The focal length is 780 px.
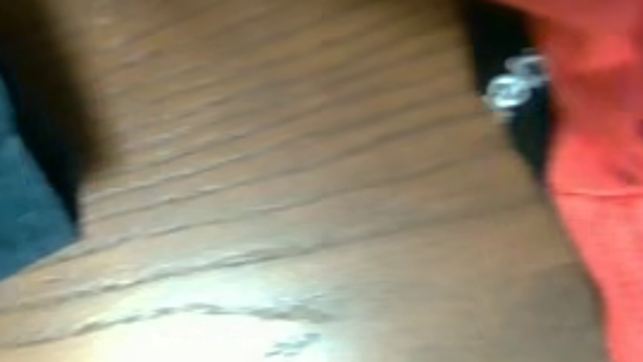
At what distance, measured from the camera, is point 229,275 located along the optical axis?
0.195 metres

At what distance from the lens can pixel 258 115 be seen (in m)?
0.188

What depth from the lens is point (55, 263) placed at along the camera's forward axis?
195 mm

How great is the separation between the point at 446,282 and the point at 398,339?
0.018 m

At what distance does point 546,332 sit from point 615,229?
3.7 centimetres

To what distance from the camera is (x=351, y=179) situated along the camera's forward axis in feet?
0.626

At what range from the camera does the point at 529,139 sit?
0.591 ft

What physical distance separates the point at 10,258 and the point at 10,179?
2.1 centimetres

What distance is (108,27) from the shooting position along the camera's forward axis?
0.184 meters

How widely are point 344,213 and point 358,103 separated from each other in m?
0.027

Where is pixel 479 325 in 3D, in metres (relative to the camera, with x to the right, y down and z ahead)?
(0.036, 0.034, 0.197)

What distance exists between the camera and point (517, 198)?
0.628ft

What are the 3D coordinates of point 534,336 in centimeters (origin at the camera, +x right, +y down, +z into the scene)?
(4.9, 3.7, 19.7)

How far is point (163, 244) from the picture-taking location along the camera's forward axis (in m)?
0.194

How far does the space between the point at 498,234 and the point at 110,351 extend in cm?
10.1

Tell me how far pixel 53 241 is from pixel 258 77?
65 millimetres

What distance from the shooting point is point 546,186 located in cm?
19.0

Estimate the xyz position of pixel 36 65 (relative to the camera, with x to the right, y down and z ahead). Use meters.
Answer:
(-0.072, -0.029, 0.185)
